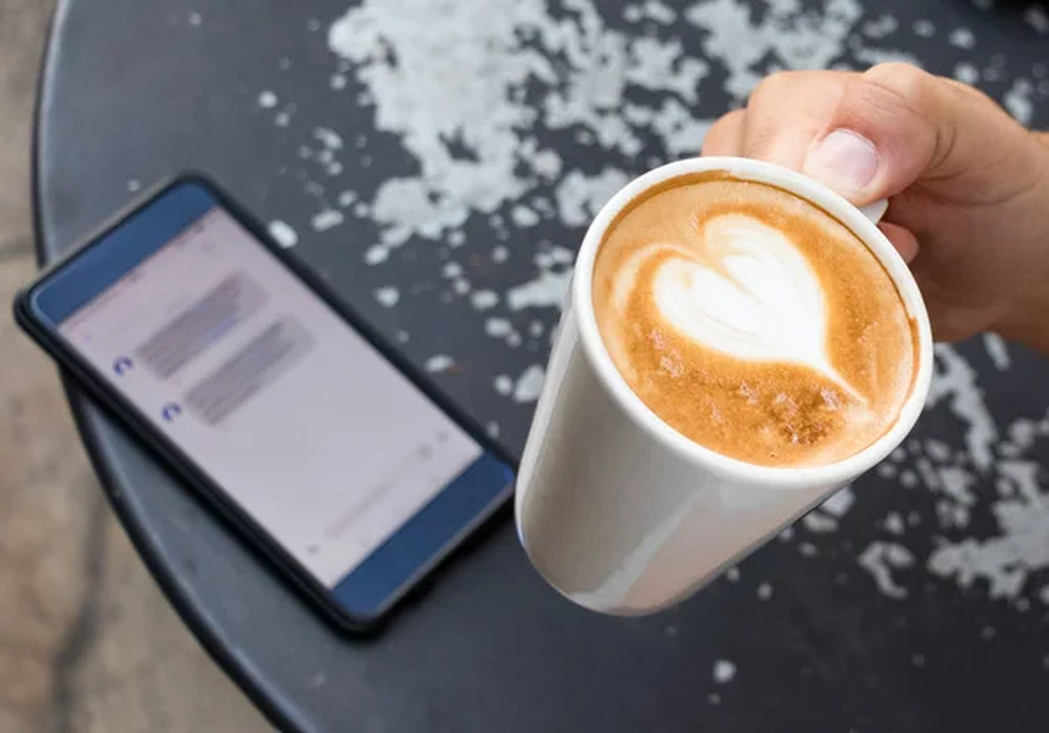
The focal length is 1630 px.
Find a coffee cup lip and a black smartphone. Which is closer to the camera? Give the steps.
Coffee cup lip: at (696, 448), depth ~ 33.8 cm
Black smartphone: at (268, 399), depth ~ 45.9 cm
Depths: 33.8 < 45.9
Answer: coffee cup lip
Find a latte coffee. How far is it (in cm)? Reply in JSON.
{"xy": [754, 321], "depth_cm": 36.9}
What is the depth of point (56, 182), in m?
0.481
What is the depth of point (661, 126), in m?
0.514
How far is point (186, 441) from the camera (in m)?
0.449
